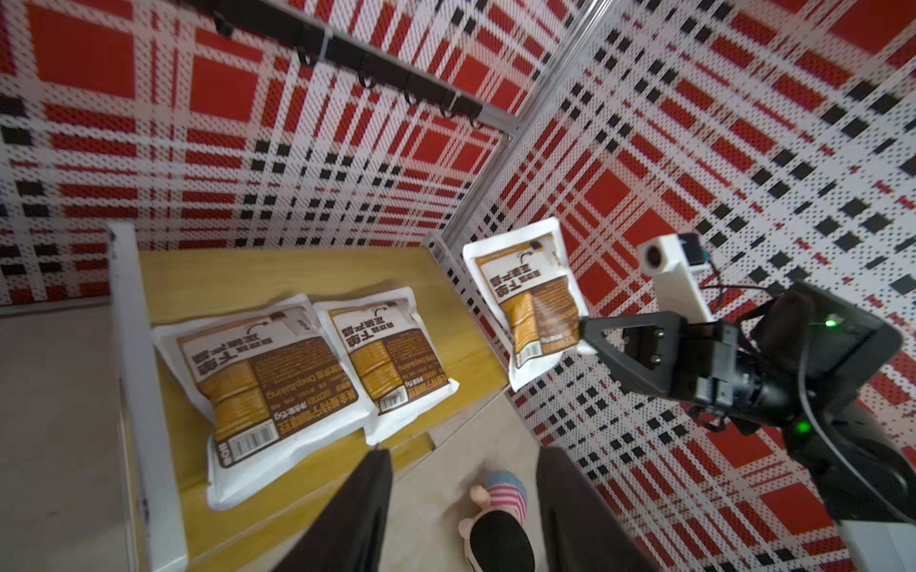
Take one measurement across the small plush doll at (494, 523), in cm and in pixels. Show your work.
True size ≈ 10.8 cm
Edges: (458, 528), (523, 520)
Size in the image = sqrt((523 - 458)^2 + (528 - 520)^2) = 65 px
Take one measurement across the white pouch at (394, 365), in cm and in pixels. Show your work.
True size ≈ 10.9 cm
Edges: (367, 296), (415, 419)
Size in the image = sqrt((415 - 367)^2 + (419 - 296)^2) = 132 px
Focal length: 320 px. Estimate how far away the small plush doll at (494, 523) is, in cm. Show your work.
Depth = focal length * true size / size in the image = 320 * 10.8 / 65 = 53.2 cm
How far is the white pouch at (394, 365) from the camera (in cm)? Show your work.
Depth = focal length * true size / size in the image = 320 * 10.9 / 132 = 26.4 cm
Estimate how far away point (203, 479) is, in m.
0.17
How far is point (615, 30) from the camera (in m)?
0.63
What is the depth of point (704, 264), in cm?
29.7
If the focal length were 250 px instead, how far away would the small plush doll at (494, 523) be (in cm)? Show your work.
Depth = focal length * true size / size in the image = 250 * 10.8 / 65 = 41.5 cm
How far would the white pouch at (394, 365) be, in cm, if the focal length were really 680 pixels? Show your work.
Depth = focal length * true size / size in the image = 680 * 10.9 / 132 = 56.2 cm
